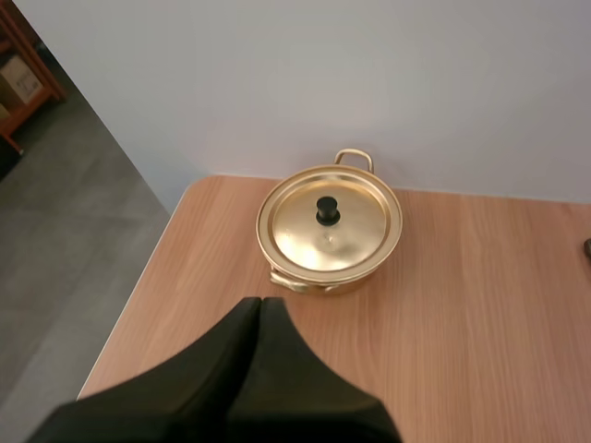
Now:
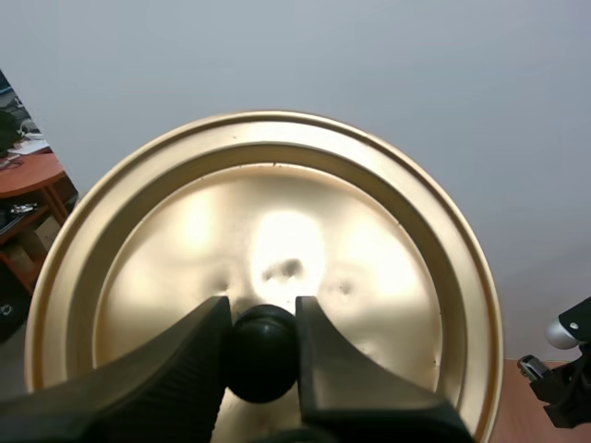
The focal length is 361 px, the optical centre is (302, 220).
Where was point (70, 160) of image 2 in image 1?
out of view
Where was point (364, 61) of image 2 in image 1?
out of view
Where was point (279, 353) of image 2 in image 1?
moved
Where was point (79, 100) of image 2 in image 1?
out of view
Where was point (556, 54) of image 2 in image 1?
out of view
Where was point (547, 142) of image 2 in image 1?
out of view
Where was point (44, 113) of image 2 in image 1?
out of view
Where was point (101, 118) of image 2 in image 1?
out of view
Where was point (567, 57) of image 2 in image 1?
out of view
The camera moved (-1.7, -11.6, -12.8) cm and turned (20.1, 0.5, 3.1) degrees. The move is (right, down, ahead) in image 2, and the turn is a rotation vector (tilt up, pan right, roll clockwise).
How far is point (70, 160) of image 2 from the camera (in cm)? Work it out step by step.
Same point in image 1: out of view, so can't triangulate
Estimated depth ~ 49.8 cm
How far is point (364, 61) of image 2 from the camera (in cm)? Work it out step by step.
Same point in image 1: out of view, so can't triangulate
Estimated depth ~ 36.5 cm
